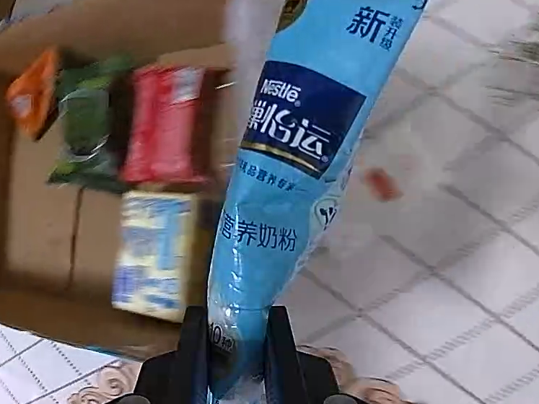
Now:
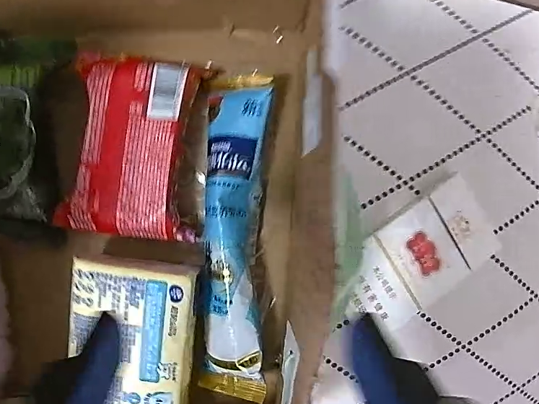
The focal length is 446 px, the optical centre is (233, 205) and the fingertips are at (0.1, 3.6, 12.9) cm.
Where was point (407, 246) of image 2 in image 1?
[367, 180]
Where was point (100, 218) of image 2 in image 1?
[149, 168]
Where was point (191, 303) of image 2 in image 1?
[195, 214]
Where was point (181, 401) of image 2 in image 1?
[184, 286]
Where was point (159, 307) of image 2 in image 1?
[174, 217]
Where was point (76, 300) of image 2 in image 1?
[126, 218]
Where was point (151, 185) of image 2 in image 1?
[178, 143]
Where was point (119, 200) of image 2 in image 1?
[160, 155]
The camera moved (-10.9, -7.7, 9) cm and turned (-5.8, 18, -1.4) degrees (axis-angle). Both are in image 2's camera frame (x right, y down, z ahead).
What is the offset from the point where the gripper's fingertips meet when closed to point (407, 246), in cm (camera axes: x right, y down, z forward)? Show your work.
Match in image 1: (367, 180)
Lens distortion: small
Without the rotation = (367, 180) rotated by (5.8, -18, 1.4) degrees = (225, 137)
Disparity in x = 225 − 407 = -182 px
Pixels from centre = 225 − 233 = -8 px
Depth = (focal length × move right − pixels from centre × move ahead) ÷ disparity = (446 × (-10.9) − (-8) × 9) ÷ (-182) = (-4861.4 − (-72)) ÷ (-182) = -4789.4 ÷ (-182) = 26.3 cm
Right of the camera ≈ 10.9 cm
Down from the camera ≈ 2.6 cm
Offset = (right, down, depth) − fingertips = (10.9, 2.6, 26.3) − (0.1, 3.6, 12.9) = (10.8, -1.0, 13.4) cm
Would closing now pinch that exact spot? no
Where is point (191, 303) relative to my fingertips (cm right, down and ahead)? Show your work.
Match in image 1: (195, 214)
Lens distortion: small
Without the rotation = (195, 214) rotated by (5.8, -18, 1.4) degrees = (45, 164)
Disparity in x = 45 − 191 = -146 px
Pixels from centre = 45 − 233 = -188 px
Depth = (focal length × move right − pixels from centre × move ahead) ÷ disparity = (446 × (-10.9) − (-188) × 9) ÷ (-146) = (-4861.4 − (-1692)) ÷ (-146) = -3169.4 ÷ (-146) = 21.7 cm
Right of the camera = (x − centre x) × depth ÷ focal length = (191 − 233) × 21.7 ÷ 446 = -2.0 cm
Down from the camera = (y − centre y) × depth ÷ focal length = (303 − 205) × 21.7 ÷ 446 = 4.8 cm
Offset = (right, down, depth) − fingertips = (-2.0, 4.8, 21.7) − (0.1, 3.6, 12.9) = (-2.1, 1.2, 8.8) cm
Would closing now pinch that exact spot? no
